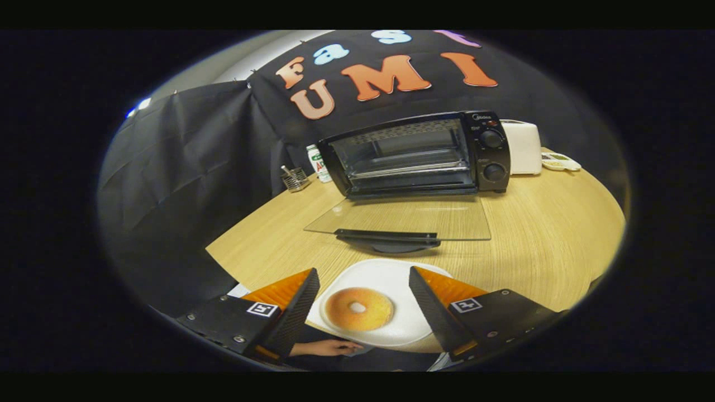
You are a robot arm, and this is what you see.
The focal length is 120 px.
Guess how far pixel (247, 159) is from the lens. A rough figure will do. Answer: 0.62 metres.
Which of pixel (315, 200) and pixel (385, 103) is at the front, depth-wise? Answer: Pixel (315, 200).
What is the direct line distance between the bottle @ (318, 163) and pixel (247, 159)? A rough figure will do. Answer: 0.55 metres.
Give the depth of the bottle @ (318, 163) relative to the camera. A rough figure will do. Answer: 0.62 metres.
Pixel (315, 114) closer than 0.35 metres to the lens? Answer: No.
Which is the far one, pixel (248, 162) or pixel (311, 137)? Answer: Pixel (311, 137).
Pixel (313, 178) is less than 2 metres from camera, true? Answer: Yes.
